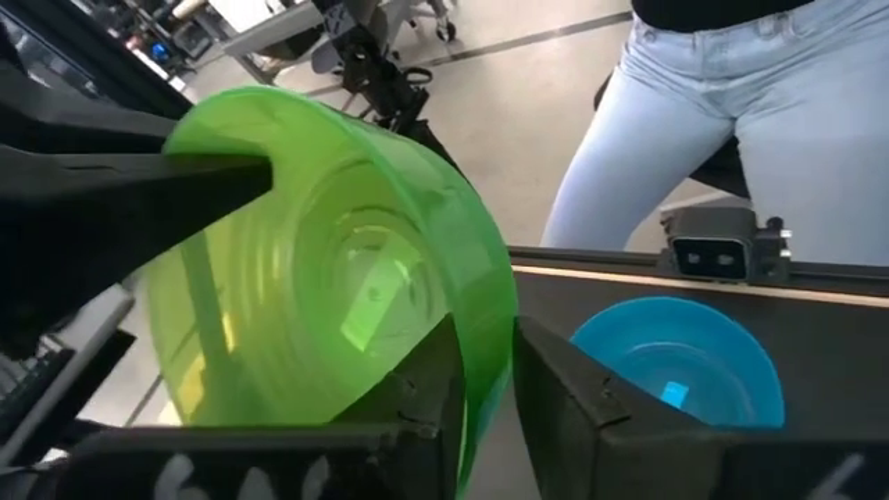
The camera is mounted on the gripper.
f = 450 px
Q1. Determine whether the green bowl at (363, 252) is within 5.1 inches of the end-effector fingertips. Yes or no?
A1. Yes.

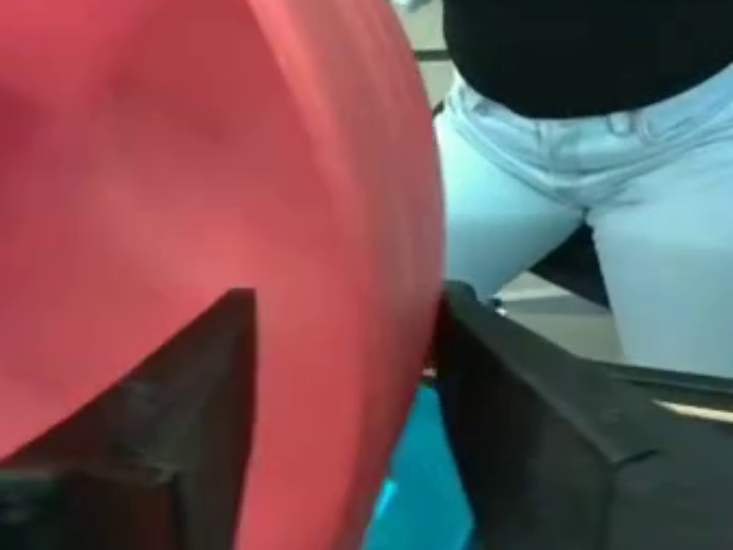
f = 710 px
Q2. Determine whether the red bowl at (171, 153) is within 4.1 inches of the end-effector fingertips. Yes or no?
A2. Yes.

